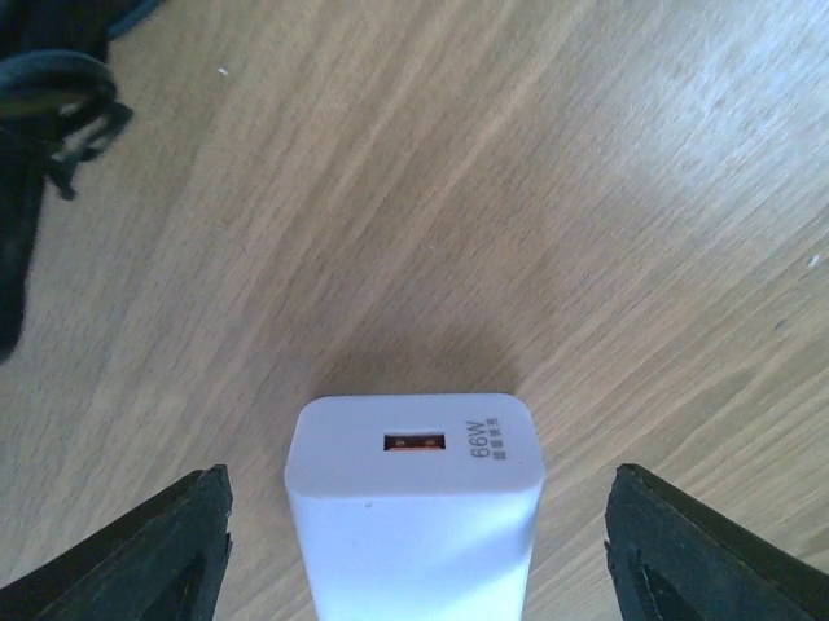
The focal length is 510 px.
Specify the displacement of the fingertips to the white plug at pixel <416, 488>, resolved along the gripper's left-right, up-down and forward-back axes. Use centimetres.
=> 0.0 centimeters left, 0.4 centimeters up, 0.2 centimeters back
